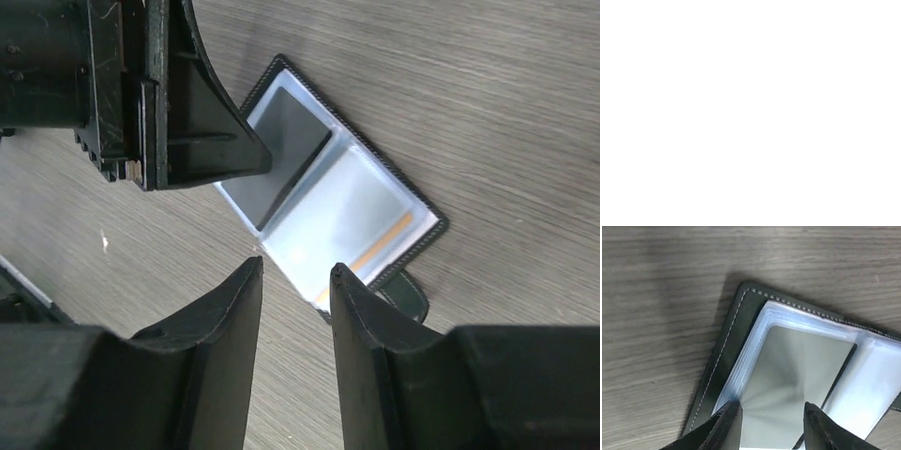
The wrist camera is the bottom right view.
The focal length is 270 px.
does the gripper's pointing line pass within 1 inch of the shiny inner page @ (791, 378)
Yes
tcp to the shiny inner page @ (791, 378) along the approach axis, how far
1.4 centimeters
